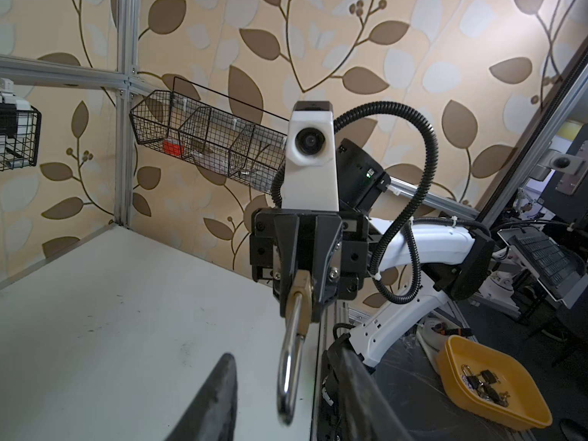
The estimated depth of point [357, 153] from the camera is 10.8 inches.
The estimated depth of point [488, 375] from the camera is 28.5 inches.
The estimated depth of point [188, 337] from the camera is 22.9 inches.
The estimated depth of point [186, 431] from the camera is 2.4 inches.
